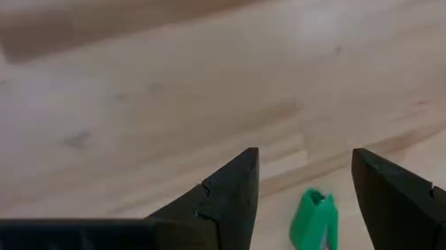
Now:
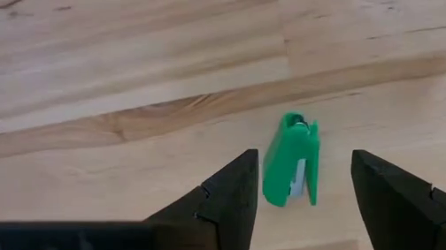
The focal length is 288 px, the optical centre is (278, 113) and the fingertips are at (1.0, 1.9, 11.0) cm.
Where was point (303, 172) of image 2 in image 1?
[326, 234]
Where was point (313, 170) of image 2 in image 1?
[334, 231]
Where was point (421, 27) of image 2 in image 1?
[393, 119]
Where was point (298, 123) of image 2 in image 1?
[321, 199]
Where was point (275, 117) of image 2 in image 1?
[299, 194]
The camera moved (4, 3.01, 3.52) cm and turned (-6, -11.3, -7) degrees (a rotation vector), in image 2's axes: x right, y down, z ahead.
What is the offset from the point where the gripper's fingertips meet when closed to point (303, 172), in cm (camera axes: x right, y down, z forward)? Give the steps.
In image 1: (326, 234)
Lens distortion: small
Without the rotation = (326, 234) rotated by (6, 11.3, 7) degrees = (370, 213)
Parallax in x = 370 - 303 = 67 px
Pixels from centre = 370 - 278 = 92 px
Depth = (focal length * move right - pixels from centre * move ahead) / parallax = (288 * 4 - 92 * 3.52) / 67 = (1152 - 323.84) / 67 = 828.16 / 67 = 12.4 cm
Right of the camera = (x - centre x) * depth / focal length = (303 - 278) * 12.4 / 288 = 1.1 cm
Down from the camera = (y - centre y) * depth / focal length = (172 - 113) * 12.4 / 288 = 2.5 cm
From the fingertips = (right, down, depth) - fingertips = (1.1, 2.5, 12.4) - (1.0, 1.9, 11.0) = (0.1, 0.6, 1.4) cm
Between the fingers? maybe
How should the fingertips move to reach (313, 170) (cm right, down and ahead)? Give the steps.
In image 1: (334, 231)
Lens distortion: small
Without the rotation = (334, 231) rotated by (6, 11.3, 7) degrees = (379, 212)
Parallax in x = 379 - 313 = 66 px
Pixels from centre = 379 - 278 = 101 px
Depth = (focal length * move right - pixels from centre * move ahead) / parallax = (288 * 4 - 101 * 3.52) / 66 = (1152 - 355.52) / 66 = 796.48 / 66 = 12.1 cm
Right of the camera = (x - centre x) * depth / focal length = (313 - 278) * 12.1 / 288 = 1.5 cm
Down from the camera = (y - centre y) * depth / focal length = (170 - 113) * 12.1 / 288 = 2.4 cm
From the fingertips = (right, down, depth) - fingertips = (1.5, 2.4, 12.1) - (1.0, 1.9, 11.0) = (0.5, 0.5, 1.1) cm
Between the fingers? maybe
